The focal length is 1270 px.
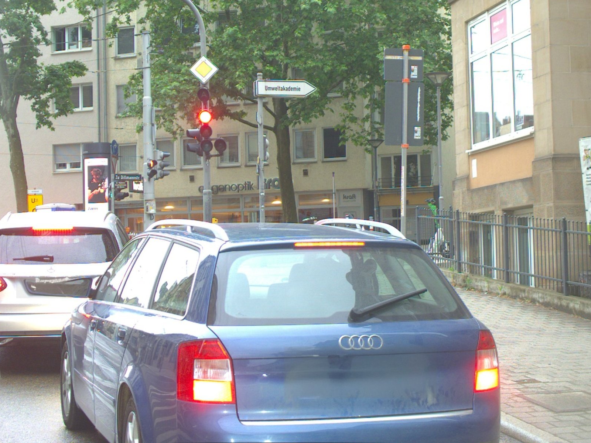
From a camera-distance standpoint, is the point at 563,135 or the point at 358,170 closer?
the point at 563,135

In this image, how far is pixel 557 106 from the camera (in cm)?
1814

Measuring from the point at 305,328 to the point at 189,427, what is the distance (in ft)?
2.13

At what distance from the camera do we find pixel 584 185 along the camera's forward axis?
58.6 ft

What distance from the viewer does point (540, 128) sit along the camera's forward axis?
19.6 meters

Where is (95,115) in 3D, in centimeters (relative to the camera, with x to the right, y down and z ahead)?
(-1002, -530, 6336)

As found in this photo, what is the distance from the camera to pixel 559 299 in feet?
53.4

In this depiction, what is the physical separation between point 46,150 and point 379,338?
60.5 m

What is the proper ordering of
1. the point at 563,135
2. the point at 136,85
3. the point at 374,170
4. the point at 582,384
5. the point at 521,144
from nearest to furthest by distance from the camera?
the point at 582,384 < the point at 563,135 < the point at 521,144 < the point at 136,85 < the point at 374,170

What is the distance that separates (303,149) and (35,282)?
47.1 meters

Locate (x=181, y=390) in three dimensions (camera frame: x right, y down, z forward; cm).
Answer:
(-49, 72, 542)

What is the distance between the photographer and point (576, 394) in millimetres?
9839

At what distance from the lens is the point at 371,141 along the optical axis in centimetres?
5179

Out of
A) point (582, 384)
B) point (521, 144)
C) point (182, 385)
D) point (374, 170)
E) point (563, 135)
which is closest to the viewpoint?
point (182, 385)

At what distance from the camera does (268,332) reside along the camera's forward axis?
5.48m

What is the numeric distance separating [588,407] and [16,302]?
16.7 feet

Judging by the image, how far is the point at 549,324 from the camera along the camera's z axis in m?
15.0

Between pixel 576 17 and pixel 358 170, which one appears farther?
pixel 358 170

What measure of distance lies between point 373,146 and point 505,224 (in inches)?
1455

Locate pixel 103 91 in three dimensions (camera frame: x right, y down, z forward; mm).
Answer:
(-10712, -7205, 70378)

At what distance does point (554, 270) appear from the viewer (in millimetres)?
18211

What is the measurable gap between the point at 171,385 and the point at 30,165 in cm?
4842

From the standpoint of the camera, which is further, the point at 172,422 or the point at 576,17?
the point at 576,17
